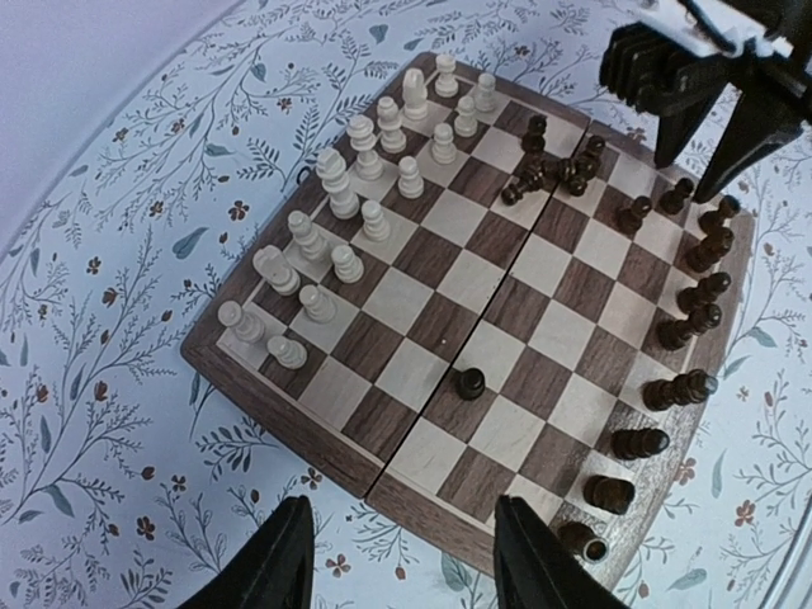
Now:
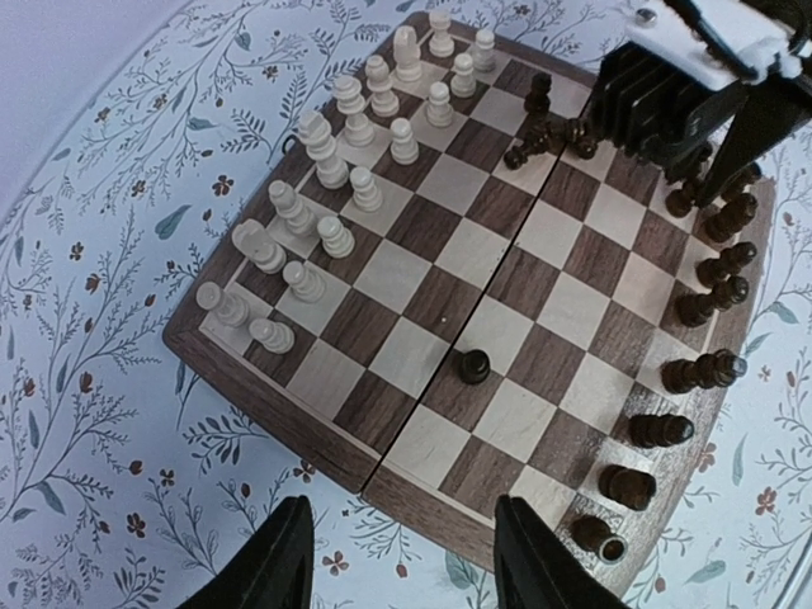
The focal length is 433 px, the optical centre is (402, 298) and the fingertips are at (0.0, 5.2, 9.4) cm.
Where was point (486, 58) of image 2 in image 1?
[487, 100]
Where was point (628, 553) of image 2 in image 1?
[611, 557]
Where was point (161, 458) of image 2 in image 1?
[174, 465]
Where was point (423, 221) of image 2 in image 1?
[426, 251]
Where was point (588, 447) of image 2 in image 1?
[573, 458]
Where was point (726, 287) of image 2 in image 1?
[701, 314]
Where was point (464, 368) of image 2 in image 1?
[461, 385]
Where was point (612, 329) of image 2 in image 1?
[597, 351]
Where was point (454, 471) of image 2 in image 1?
[451, 478]
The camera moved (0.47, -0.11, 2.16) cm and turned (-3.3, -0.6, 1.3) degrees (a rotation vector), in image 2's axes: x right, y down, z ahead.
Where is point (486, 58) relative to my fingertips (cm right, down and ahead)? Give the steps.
Match in image 1: (487, 100)
Lens distortion: too large to triangulate
Depth by eye ≈ 24.0 cm
Right of the camera ≈ 5.3 cm
Down from the camera ≈ -15.0 cm
From the fingertips = (right, down, depth) − fingertips = (5.3, -15.0, 24.0) − (0.0, 5.2, 9.4) = (5.3, -20.2, 14.6) cm
Between the fingers? no
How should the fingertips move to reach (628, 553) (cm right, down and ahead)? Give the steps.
Match in image 1: (611, 557)
Lens distortion: significant, but it mostly cancels in the depth
Without the rotation = (611, 557) rotated by (3.3, 0.6, -1.3) degrees = (615, 521)
Shift in y = 521 − 553 = -32 px
Pixels from centre = 521 − 298 = 223 px
Depth = (focal length × move down − pixels from centre × move ahead) / shift = (433 × (-0.11) − 223 × 2.16) / (-32) = (-47.63 − 481.68) / (-32) = -529.31 / (-32) = 16.5 cm
Right of the camera ≈ 10.9 cm
Down from the camera ≈ 12.3 cm
From the fingertips = (right, down, depth) − fingertips = (10.9, 12.3, 16.5) − (0.0, 5.2, 9.4) = (10.9, 7.1, 7.1) cm
Between the fingers? no
